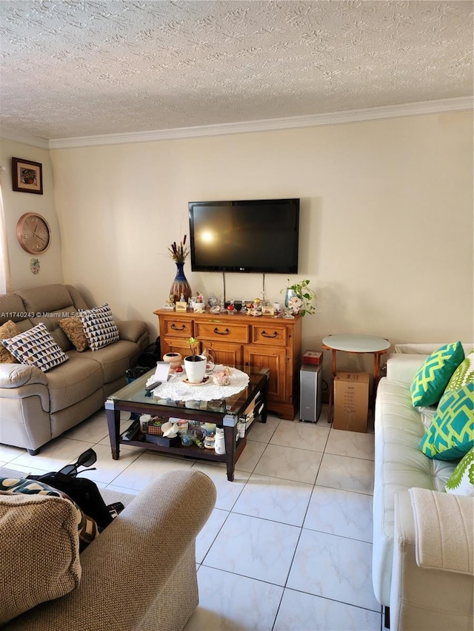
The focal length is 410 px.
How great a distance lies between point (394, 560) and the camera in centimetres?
128

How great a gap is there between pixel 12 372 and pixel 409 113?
11.0 feet

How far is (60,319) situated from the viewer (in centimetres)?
371

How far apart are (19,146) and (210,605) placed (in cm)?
400

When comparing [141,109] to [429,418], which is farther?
[141,109]

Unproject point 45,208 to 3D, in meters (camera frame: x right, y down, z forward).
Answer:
(-1.94, -1.08, 4.13)

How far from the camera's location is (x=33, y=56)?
2.16 m

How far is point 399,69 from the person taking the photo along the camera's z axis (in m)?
2.35

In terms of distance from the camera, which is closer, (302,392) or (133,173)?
(302,392)

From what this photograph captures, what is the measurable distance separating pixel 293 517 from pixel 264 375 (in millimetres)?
1091

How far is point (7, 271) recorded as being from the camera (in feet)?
12.0

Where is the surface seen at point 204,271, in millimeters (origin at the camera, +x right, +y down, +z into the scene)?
(-304, -410, 3762)

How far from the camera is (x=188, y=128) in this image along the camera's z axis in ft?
11.8

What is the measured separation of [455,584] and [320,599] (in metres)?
0.73

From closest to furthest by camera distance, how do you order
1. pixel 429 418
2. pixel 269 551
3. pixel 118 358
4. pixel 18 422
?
1. pixel 269 551
2. pixel 429 418
3. pixel 18 422
4. pixel 118 358

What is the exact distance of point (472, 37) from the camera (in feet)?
6.45

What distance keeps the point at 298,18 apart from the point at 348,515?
7.95 ft

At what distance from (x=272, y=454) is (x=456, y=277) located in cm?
194

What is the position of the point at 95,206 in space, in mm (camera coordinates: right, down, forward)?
(-1437, -1110, 4129)

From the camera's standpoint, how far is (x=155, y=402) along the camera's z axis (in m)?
2.60

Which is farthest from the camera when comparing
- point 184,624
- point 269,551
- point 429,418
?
point 429,418

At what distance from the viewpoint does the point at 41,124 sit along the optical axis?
351 centimetres

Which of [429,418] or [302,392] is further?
[302,392]
